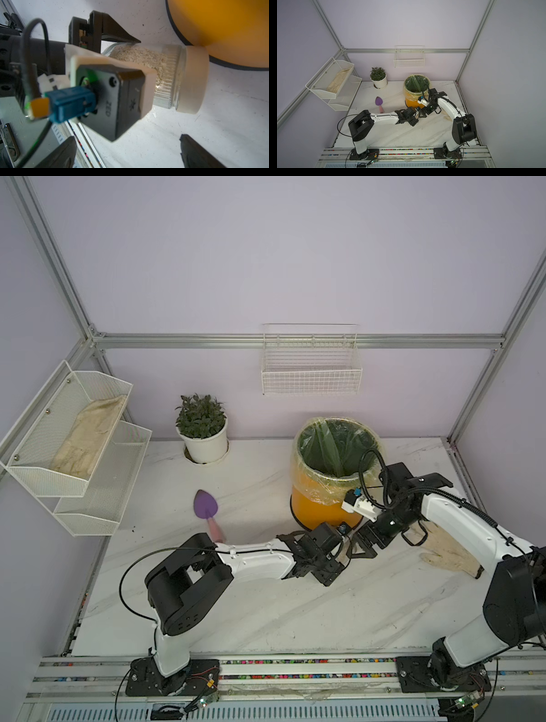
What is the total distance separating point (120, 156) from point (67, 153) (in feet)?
0.68

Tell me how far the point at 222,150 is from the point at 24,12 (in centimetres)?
62.9

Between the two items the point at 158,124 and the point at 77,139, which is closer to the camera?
the point at 158,124

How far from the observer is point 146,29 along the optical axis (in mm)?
198

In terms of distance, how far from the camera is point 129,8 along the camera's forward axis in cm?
20.4

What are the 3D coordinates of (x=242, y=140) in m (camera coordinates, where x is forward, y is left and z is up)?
(0.170, -0.152, -0.075)

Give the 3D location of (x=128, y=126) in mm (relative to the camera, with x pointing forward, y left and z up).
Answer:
(70, 4, -25)

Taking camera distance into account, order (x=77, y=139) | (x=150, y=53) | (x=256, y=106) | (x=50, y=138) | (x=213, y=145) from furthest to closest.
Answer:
(x=50, y=138), (x=77, y=139), (x=213, y=145), (x=256, y=106), (x=150, y=53)

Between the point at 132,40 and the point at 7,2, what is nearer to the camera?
the point at 132,40

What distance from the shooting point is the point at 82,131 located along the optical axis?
0.30 m

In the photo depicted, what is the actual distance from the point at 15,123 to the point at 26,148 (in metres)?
0.12

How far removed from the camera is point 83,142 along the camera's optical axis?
1.001ft

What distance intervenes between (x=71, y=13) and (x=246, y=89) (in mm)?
369

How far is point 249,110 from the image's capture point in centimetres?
16.2

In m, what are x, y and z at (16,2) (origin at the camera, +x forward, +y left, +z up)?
(0.356, 0.428, 0.274)

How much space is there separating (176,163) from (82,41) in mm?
240

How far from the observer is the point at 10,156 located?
0.49 metres

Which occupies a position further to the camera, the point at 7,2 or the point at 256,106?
the point at 7,2

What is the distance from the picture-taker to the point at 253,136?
16.5cm

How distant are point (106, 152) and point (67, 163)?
215 millimetres

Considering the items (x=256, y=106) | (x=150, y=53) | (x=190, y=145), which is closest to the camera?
(x=190, y=145)

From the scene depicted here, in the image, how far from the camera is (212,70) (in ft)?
0.56

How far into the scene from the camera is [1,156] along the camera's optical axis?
2.071 feet
